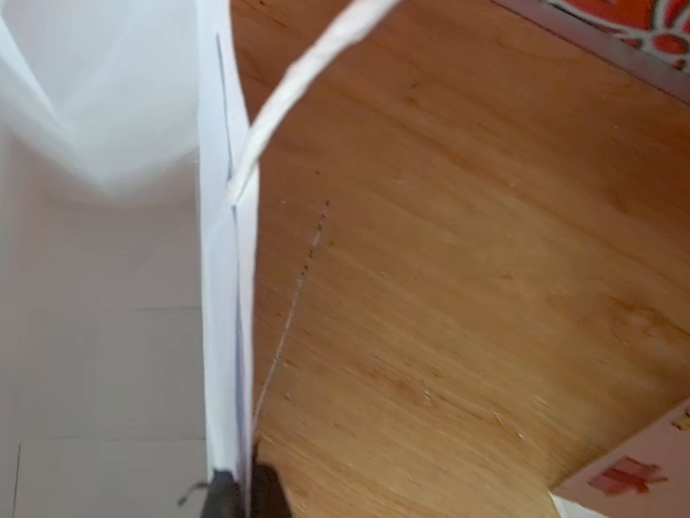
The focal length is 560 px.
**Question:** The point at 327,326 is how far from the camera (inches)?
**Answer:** About 14.1 in

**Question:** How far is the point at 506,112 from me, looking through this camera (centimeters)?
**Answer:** About 40.8 cm

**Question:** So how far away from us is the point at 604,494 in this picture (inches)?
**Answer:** About 13.5 in

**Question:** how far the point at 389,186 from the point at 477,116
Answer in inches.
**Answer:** About 3.2 in

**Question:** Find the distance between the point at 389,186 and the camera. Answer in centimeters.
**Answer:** About 38.1 cm

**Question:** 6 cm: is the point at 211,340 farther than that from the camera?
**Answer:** Yes

